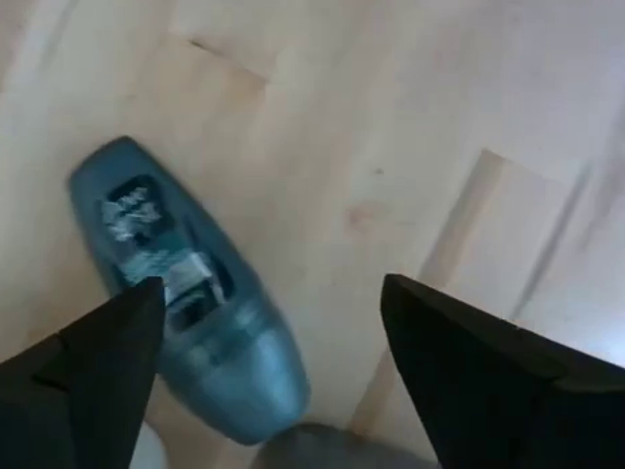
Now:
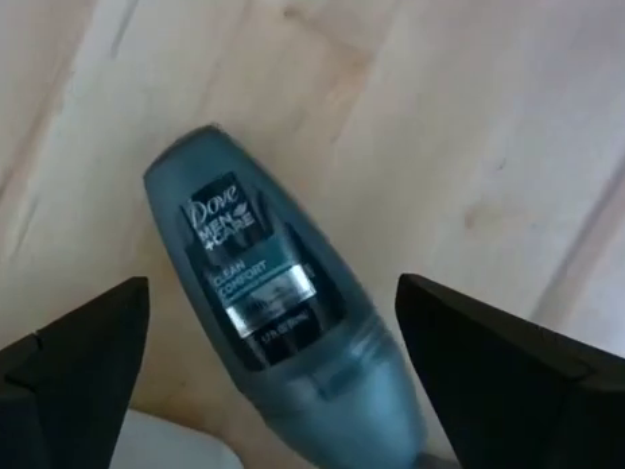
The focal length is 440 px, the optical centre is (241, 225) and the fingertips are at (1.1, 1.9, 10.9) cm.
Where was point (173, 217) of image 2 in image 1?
[90, 214]
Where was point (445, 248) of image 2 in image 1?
[331, 241]
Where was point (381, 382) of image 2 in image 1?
[266, 346]
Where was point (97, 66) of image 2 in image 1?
[26, 86]
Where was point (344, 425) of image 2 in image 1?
[234, 384]
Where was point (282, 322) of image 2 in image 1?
[180, 300]
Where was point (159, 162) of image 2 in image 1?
[79, 168]
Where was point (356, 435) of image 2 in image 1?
[249, 397]
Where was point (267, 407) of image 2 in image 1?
[169, 375]
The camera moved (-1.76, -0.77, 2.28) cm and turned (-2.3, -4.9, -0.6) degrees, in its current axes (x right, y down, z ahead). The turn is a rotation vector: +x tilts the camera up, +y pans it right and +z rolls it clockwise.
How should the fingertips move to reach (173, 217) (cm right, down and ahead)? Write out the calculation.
In image 1: (90, 214)
Lens distortion: small
Without the rotation = (90, 214) rotated by (2.3, 4.9, 0.6) degrees = (131, 195)
Parallax in x = 131 - 173 = -42 px
Pixels from centre = 131 - 241 = -110 px
Depth = (focal length * move right - pixels from centre * move ahead) / parallax = (440 * (-1.76) - (-110) * 2.28) / (-42) = (-774.4 - (-250.8)) / (-42) = -523.6 / (-42) = 12.5 cm
Right of the camera = (x - centre x) * depth / focal length = (173 - 241) * 12.5 / 440 = -1.9 cm
Down from the camera = (y - centre y) * depth / focal length = (217 - 225) * 12.5 / 440 = -0.2 cm
Offset = (right, down, depth) - fingertips = (-1.9, -0.2, 12.5) - (1.1, 1.9, 10.9) = (-3.0, -2.1, 1.6) cm
Between the fingers? no
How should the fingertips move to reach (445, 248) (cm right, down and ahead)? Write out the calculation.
In image 1: (331, 241)
Lens distortion: small
Without the rotation = (331, 241) rotated by (2.3, 4.9, 0.6) degrees = (371, 225)
Parallax in x = 371 - 445 = -74 px
Pixels from centre = 371 - 241 = 130 px
Depth = (focal length * move right - pixels from centre * move ahead) / parallax = (440 * (-1.76) - 130 * 2.28) / (-74) = (-774.4 - 296.4) / (-74) = -1070.8 / (-74) = 14.5 cm
Right of the camera = (x - centre x) * depth / focal length = (445 - 241) * 14.5 / 440 = 6.7 cm
Down from the camera = (y - centre y) * depth / focal length = (248 - 225) * 14.5 / 440 = 0.8 cm
Offset = (right, down, depth) - fingertips = (6.7, 0.8, 14.5) - (1.1, 1.9, 10.9) = (5.6, -1.1, 3.6) cm
Between the fingers? no
